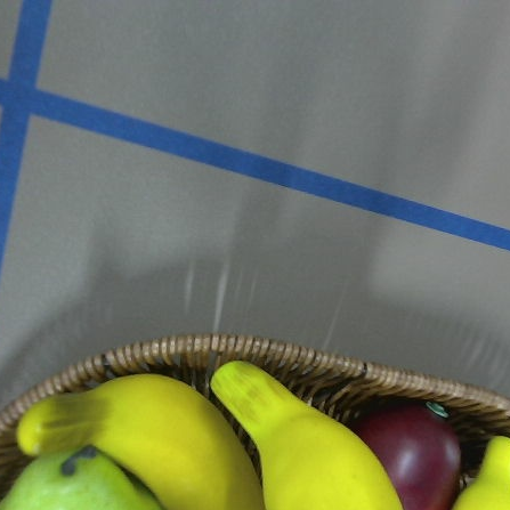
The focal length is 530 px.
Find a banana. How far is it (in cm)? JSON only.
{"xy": [331, 496], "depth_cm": 14.0}
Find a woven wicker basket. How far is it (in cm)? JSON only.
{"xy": [338, 385], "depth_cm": 23.9}
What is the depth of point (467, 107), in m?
0.258
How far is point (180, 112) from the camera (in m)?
0.230
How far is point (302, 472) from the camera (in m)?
0.147
